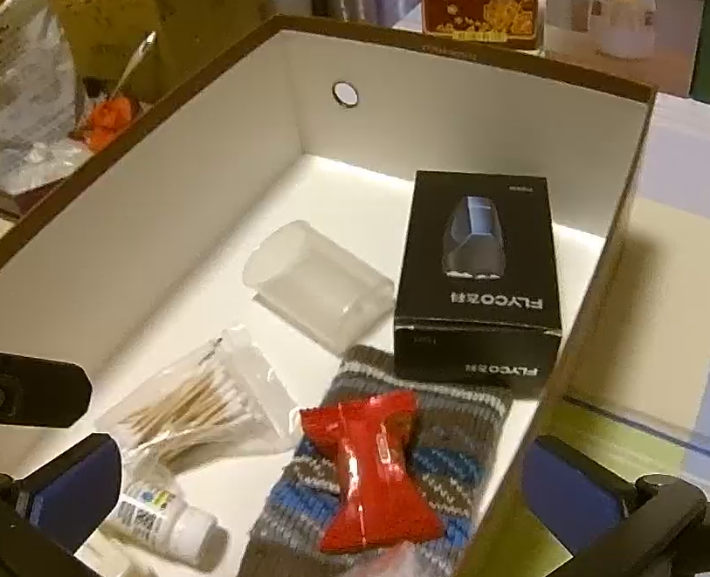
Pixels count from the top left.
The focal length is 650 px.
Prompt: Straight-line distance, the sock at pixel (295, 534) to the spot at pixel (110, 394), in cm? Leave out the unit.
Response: 14.9

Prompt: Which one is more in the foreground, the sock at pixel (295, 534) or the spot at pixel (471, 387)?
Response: sock at pixel (295, 534)

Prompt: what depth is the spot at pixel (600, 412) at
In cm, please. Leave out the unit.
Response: 31.1

